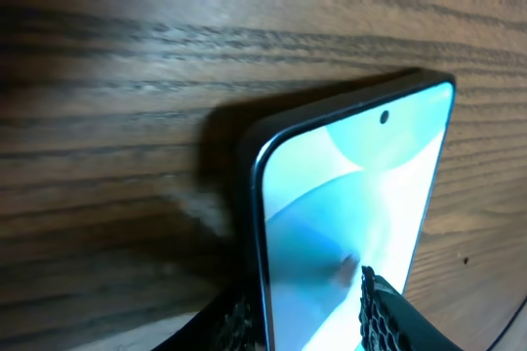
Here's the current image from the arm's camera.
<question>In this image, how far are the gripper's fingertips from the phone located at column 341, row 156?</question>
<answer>Approximately 0.044 m.</answer>
